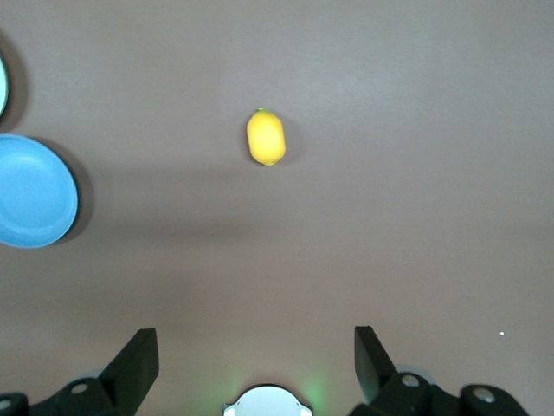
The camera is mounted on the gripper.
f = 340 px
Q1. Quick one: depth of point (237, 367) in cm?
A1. 68.9 centimetres.

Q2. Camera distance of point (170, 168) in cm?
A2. 58.4 centimetres.

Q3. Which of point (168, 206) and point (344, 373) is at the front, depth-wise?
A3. Point (168, 206).

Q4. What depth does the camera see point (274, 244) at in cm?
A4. 62.1 centimetres.

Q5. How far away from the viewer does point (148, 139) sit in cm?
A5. 57.1 centimetres.

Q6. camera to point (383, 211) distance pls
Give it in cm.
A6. 60.5 centimetres.

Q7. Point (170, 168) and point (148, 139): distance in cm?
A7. 6.1 centimetres.

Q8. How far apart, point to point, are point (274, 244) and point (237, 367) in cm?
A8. 28.0 centimetres.

